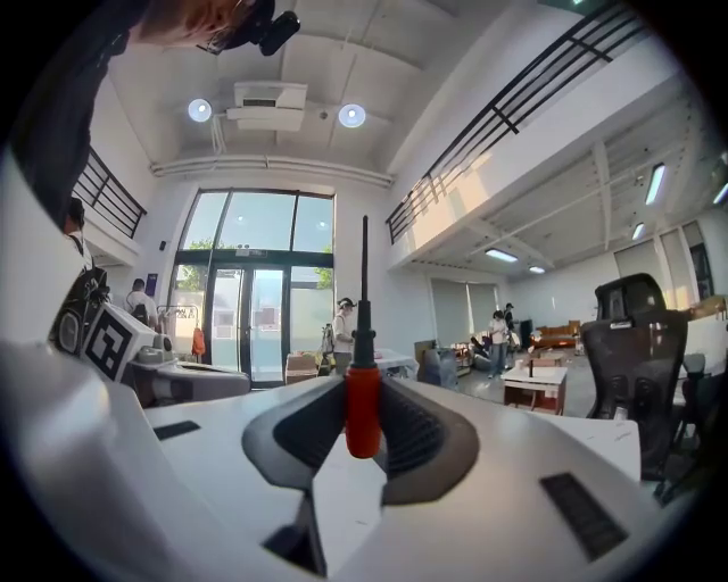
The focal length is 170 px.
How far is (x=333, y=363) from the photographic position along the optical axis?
2.33 m

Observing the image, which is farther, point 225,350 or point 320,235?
point 320,235

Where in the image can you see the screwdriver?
[362, 401]

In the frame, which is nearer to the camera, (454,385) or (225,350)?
(225,350)

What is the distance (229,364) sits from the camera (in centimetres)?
265.7

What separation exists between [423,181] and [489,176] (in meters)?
1.70

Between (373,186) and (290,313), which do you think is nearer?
(290,313)

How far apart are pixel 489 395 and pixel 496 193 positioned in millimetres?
3379

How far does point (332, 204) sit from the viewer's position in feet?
13.53

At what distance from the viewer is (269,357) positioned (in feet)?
9.79

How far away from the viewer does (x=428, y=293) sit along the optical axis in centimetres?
432.3

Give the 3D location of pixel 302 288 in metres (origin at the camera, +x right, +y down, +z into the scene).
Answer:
(-1.370, -0.071, 3.507)

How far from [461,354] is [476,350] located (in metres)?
0.71

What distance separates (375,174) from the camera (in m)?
4.19

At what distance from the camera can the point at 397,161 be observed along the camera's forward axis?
3754mm

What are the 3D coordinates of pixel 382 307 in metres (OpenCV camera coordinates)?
(0.362, 0.355, 3.744)

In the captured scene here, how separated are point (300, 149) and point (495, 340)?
7.30 metres

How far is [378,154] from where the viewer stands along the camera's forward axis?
4.33 meters
